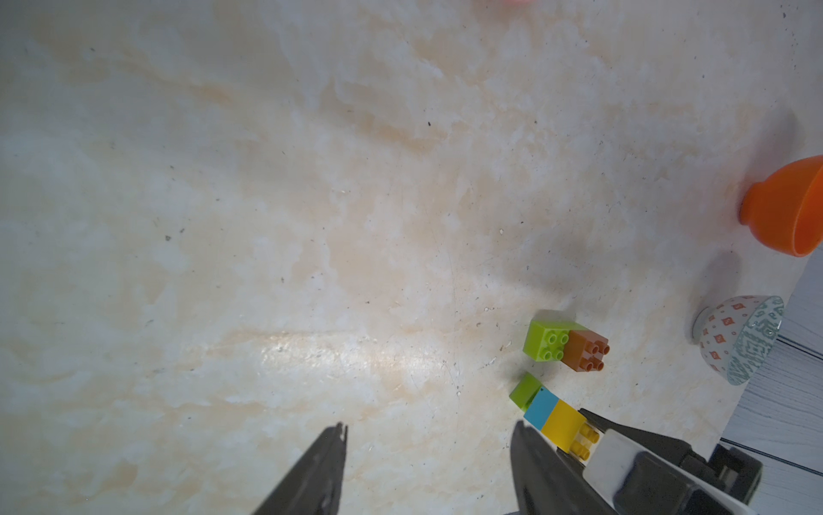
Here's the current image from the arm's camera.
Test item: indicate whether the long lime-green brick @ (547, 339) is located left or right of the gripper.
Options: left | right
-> right
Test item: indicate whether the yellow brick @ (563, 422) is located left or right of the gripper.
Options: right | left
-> right
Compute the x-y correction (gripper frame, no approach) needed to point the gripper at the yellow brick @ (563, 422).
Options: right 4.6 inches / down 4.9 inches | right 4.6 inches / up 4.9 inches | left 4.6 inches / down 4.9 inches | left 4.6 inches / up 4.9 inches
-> right 4.6 inches / down 4.9 inches
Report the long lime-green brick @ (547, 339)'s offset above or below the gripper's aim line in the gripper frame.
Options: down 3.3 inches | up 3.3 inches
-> down 3.3 inches
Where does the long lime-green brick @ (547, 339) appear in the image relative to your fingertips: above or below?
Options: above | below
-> above
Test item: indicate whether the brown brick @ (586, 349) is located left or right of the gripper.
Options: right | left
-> right
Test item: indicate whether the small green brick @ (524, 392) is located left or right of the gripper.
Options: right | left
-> right
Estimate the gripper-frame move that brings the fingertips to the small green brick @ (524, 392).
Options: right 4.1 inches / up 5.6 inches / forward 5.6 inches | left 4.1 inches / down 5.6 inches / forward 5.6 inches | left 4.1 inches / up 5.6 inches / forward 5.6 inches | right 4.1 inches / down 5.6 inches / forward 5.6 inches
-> right 4.1 inches / down 5.6 inches / forward 5.6 inches
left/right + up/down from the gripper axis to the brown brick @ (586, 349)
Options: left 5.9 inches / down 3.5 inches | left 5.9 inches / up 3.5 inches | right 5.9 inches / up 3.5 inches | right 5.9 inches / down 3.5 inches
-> right 5.9 inches / down 3.5 inches
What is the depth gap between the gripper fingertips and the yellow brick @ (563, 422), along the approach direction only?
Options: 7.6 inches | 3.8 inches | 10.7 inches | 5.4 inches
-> 3.8 inches
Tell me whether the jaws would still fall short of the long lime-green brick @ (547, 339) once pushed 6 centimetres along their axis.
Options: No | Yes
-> Yes
